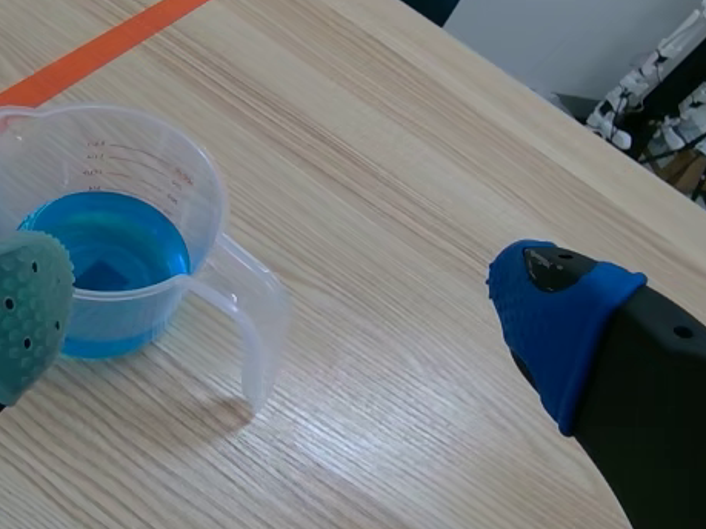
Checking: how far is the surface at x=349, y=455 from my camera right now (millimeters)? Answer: roughly 306 mm
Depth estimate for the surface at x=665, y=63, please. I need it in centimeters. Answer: roughly 162.5 cm
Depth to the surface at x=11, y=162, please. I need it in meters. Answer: roughly 0.234 m
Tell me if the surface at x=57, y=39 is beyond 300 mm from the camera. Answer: yes
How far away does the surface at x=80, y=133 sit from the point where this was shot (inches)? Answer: roughly 9.8 in
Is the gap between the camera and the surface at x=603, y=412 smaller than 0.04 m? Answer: no
